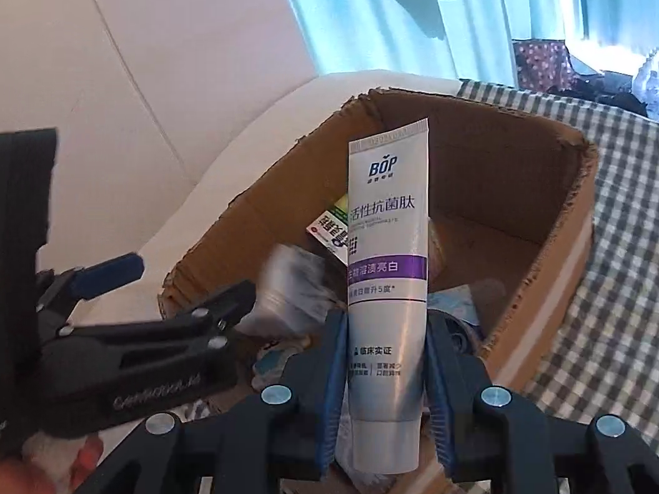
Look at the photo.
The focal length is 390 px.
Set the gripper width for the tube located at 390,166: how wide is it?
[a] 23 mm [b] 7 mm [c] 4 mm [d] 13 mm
a
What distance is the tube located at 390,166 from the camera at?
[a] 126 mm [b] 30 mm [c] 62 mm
a
